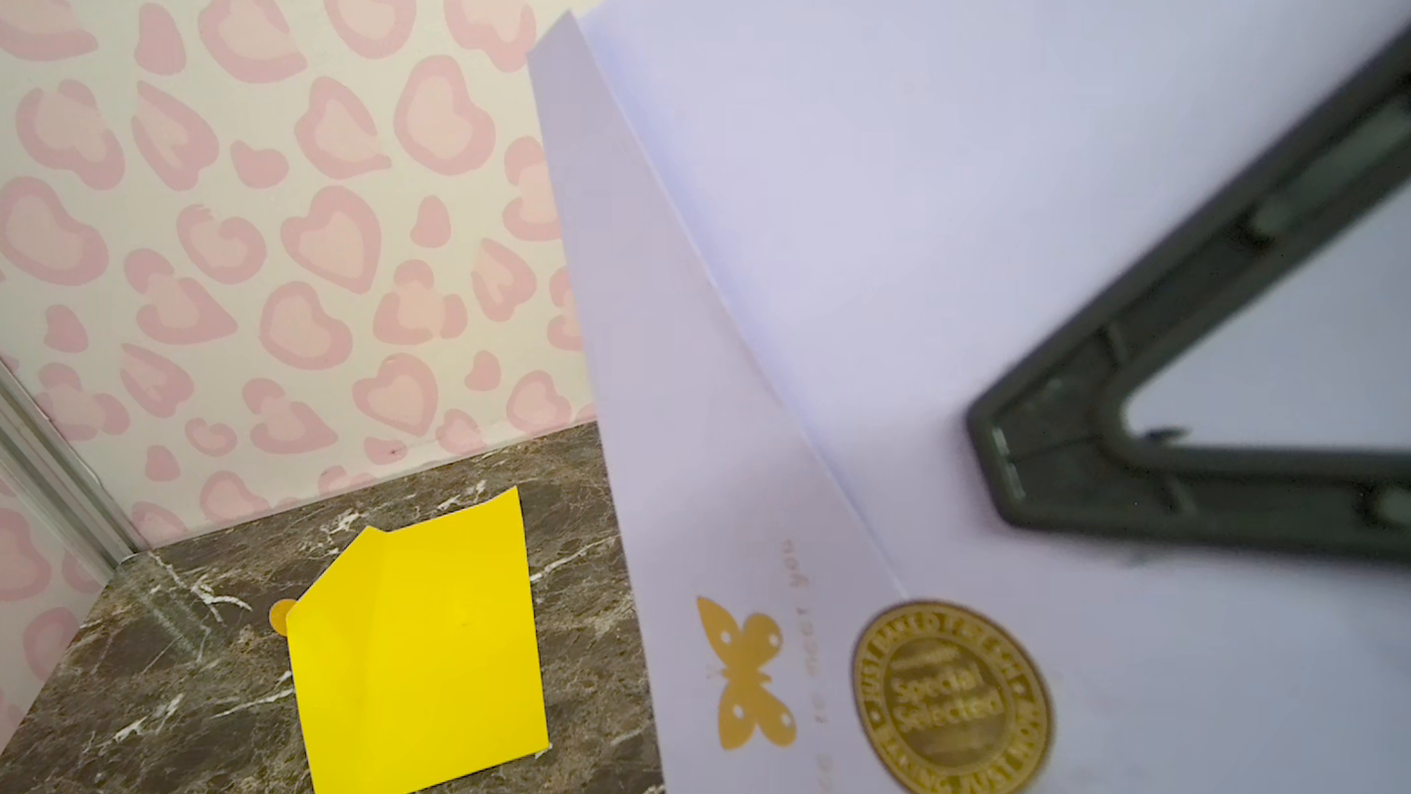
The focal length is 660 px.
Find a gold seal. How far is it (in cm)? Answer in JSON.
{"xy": [959, 767], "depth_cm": 8.1}
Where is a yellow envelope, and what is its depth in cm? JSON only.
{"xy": [412, 639], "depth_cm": 42.8}
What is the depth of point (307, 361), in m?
0.545
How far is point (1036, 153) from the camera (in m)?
0.080
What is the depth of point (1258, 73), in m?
0.066
